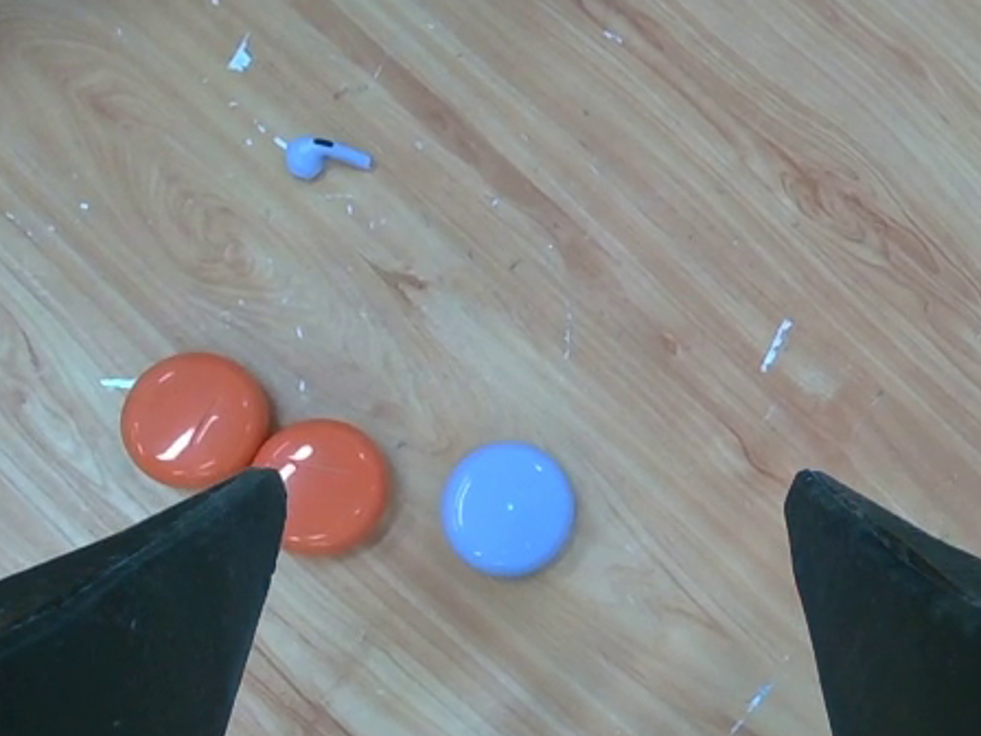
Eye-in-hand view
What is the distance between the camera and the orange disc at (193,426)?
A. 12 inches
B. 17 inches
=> A
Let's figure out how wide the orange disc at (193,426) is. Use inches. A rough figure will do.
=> 2 inches
